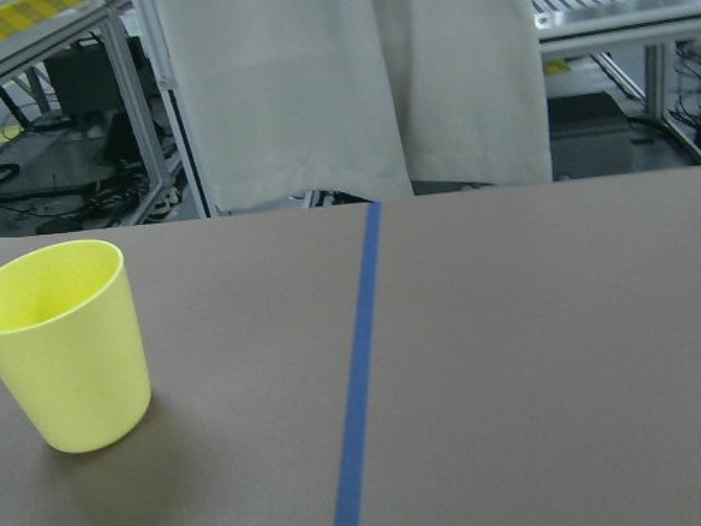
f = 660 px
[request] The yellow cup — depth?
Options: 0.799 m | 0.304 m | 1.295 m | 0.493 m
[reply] 0.304 m
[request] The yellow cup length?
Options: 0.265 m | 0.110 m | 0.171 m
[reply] 0.110 m
